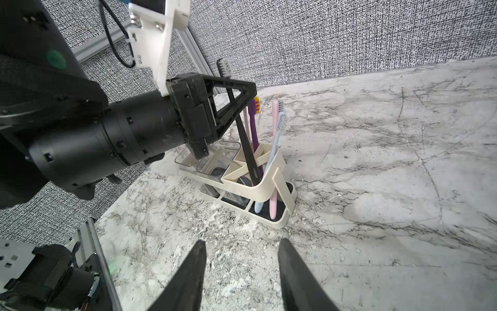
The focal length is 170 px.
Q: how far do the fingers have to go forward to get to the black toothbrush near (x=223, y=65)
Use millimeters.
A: 159 millimeters.
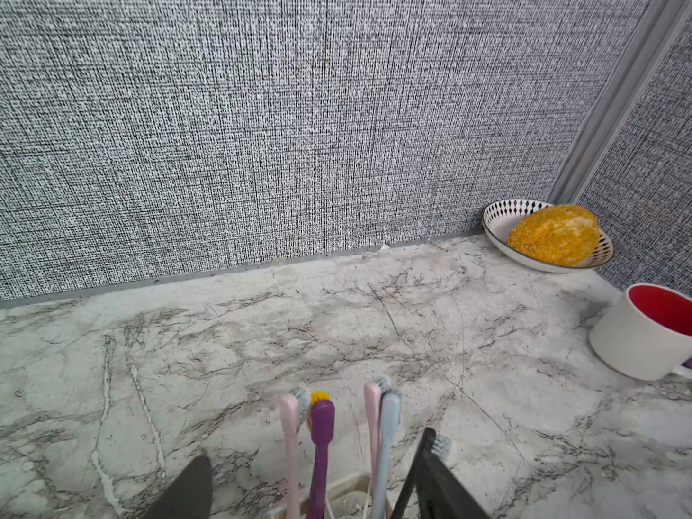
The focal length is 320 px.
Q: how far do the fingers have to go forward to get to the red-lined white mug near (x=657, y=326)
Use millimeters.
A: 225 millimeters.
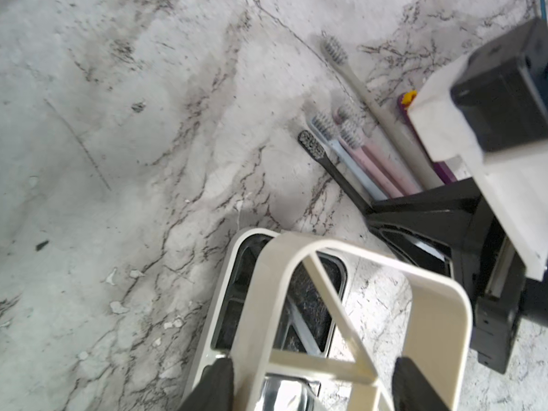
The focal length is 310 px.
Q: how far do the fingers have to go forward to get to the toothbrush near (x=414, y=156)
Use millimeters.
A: 168 millimeters.
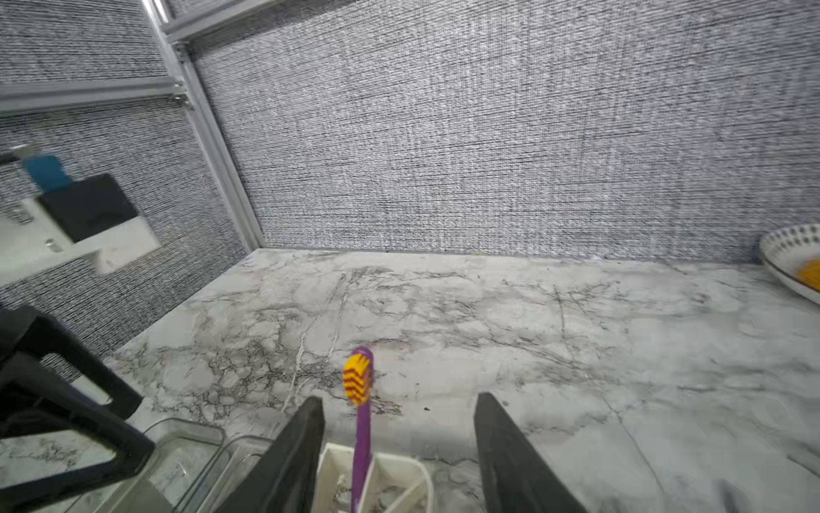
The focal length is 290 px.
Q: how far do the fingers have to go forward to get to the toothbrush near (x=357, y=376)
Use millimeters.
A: 45 millimeters.
